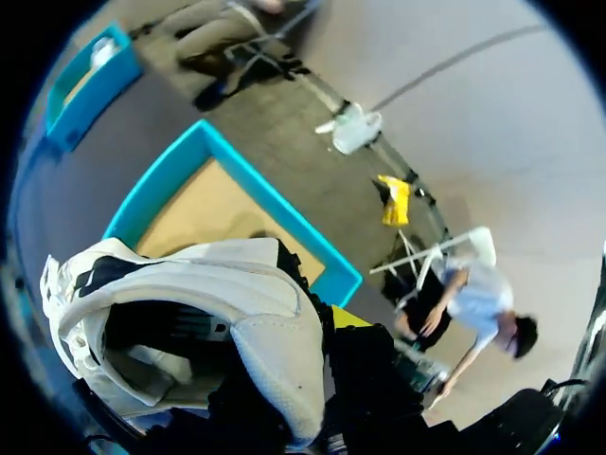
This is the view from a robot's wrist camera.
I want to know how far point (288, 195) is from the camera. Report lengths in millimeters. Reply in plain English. Relative to the camera, point (288, 195) sits at a depth of 1226 millimeters.
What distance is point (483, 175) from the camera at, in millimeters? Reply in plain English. In camera coordinates, point (483, 175) has a depth of 1005 millimeters.
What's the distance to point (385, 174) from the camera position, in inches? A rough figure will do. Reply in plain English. Relative to the camera, point (385, 174) sits at a depth of 60 inches.
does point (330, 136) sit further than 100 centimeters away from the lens yes
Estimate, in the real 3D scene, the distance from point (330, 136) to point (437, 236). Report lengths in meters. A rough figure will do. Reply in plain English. Going straight from point (330, 136) to point (437, 236) covers 1.47 meters.
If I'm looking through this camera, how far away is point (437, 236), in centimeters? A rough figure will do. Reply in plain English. Point (437, 236) has a depth from the camera of 182 centimeters.
